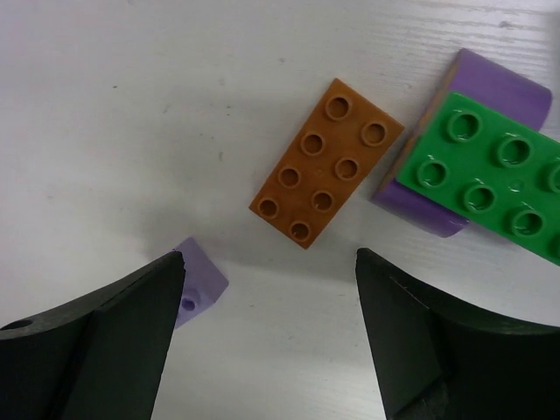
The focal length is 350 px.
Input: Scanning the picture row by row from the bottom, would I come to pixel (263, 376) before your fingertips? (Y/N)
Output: Y
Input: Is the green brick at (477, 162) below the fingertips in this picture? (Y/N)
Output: N
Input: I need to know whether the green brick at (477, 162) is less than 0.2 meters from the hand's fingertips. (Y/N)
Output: Y
